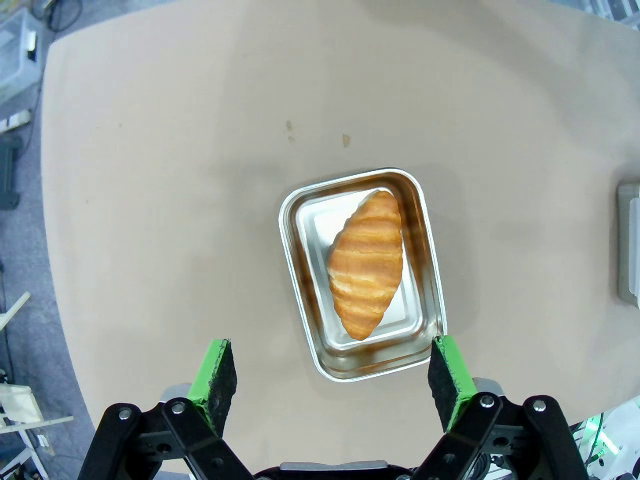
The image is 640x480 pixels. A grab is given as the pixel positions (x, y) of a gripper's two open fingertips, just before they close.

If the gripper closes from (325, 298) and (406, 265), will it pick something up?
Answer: Yes

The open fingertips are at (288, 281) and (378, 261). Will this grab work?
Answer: No

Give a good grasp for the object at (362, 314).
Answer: [[320, 293], [408, 271]]

